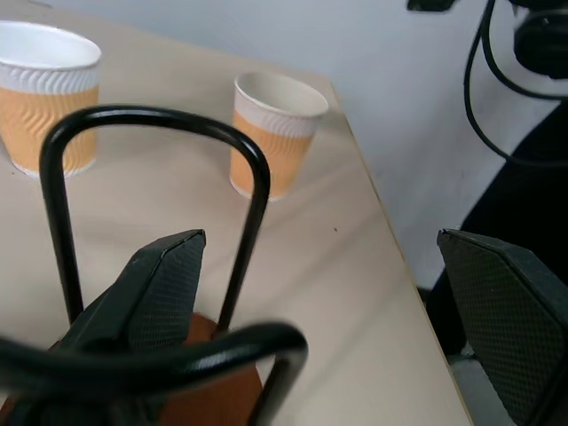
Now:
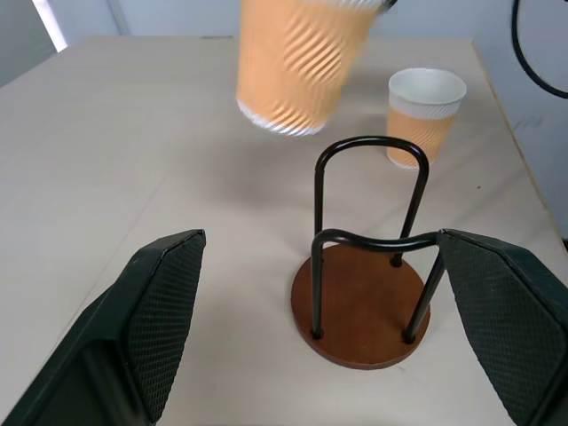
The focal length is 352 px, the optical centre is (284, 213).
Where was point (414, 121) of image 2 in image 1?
[264, 134]
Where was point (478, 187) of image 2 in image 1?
[335, 228]
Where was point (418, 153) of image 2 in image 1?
[254, 154]
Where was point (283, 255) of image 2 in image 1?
[21, 324]
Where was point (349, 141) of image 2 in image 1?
[121, 110]
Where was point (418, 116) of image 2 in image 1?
[269, 129]
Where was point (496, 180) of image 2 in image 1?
[353, 221]
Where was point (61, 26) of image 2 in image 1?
out of view
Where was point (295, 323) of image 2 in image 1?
out of view
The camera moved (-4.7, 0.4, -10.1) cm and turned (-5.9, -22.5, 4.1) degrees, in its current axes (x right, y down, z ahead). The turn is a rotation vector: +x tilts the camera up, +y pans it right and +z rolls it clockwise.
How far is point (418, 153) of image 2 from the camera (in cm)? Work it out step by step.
Same point in image 1: (254, 154)
Lens distortion: small
Corrected for the turn = (254, 154) rotated by (5.9, 22.5, -4.1) degrees = (391, 109)
Disparity in y = 109 - 153 = -44 px
Pixels from centre = 109 - 213 = -104 px
Depth = (focal length × move down - pixels from centre × move ahead) / disparity = (352 × 0.4 - (-104) × (-10.1)) / (-44) = (140.8 - 1050.4) / (-44) = -909.6 / (-44) = 20.7 cm
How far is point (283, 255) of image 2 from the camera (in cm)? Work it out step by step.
Same point in image 1: (21, 324)
Lens distortion: small
Corrected for the turn = (21, 324) rotated by (5.9, 22.5, -4.1) degrees = (203, 280)
Disparity in x = 203 - 283 = -80 px
Pixels from centre = 203 - 284 = -81 px
Depth = (focal length × move right - pixels from centre × move ahead) / disparity = (352 × (-4.7) - (-81) × (-10.1)) / (-80) = (-1654.4 - 818.1) / (-80) = -2472.5 / (-80) = 30.9 cm
